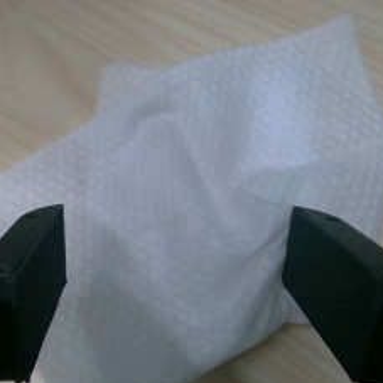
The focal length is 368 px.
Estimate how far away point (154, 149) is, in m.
0.105
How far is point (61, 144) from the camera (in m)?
0.129
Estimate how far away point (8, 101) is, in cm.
13.7
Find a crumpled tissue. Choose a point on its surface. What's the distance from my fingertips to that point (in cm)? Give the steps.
Where the fingertips would meet: at (168, 223), depth ~ 11.2 cm
Crumpled tissue: at (205, 245), depth ~ 9.4 cm
Ahead = object depth - fingertip depth = 9.4 - 11.2 = -1.8 cm
Right of the fingertips ~ 0.8 cm
Down from the fingertips ~ 0.4 cm
Total distance = sqrt(ahead**2 + right**2 + down**2) = sqrt((-1.8)**2 + 0.8**2 + 0.4**2) = 2.0 cm
